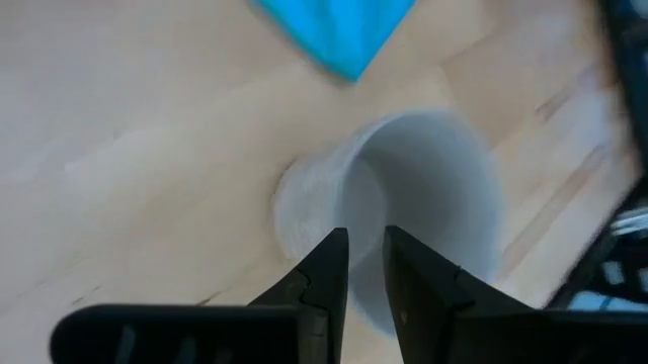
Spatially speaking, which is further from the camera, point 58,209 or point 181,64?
point 181,64

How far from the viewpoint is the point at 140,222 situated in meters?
0.17

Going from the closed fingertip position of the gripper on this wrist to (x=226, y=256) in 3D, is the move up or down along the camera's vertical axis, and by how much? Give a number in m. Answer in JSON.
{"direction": "down", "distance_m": 0.023}

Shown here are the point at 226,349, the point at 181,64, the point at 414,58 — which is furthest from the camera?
the point at 414,58

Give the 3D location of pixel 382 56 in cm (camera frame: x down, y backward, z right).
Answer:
(-10.1, -25.4, 4.3)

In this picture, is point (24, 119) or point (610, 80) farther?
point (610, 80)

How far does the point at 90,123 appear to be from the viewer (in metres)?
0.16

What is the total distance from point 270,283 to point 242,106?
112mm

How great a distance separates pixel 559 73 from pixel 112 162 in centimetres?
45.7

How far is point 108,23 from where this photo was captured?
6.60 inches

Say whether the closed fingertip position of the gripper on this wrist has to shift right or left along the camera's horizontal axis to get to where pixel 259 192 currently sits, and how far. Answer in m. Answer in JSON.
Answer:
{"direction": "left", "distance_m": 0.052}

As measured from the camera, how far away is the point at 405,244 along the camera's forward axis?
8.8cm

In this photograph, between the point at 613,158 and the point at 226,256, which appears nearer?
the point at 226,256

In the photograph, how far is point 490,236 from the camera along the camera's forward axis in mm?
174

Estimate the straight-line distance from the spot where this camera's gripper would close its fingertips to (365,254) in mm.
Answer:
126

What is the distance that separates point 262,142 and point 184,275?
9.0 cm

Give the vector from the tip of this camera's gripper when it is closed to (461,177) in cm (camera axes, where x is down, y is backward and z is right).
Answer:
(-2.4, -7.5, 6.6)

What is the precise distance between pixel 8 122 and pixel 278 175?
13.3cm

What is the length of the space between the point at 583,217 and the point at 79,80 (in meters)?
0.52

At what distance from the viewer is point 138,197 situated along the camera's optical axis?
0.17m

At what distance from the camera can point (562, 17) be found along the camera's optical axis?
1.277 ft

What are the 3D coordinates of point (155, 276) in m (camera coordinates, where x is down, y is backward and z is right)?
(0.049, -0.176, -0.093)

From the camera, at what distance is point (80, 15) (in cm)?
16.2

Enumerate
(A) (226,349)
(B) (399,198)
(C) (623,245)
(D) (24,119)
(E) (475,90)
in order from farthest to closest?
(C) (623,245) > (E) (475,90) > (B) (399,198) > (D) (24,119) > (A) (226,349)

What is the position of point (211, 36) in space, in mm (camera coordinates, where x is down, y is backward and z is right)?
(-88, -192, -68)

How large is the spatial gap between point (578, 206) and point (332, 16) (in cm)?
38.6

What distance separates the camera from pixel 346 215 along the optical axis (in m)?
0.23
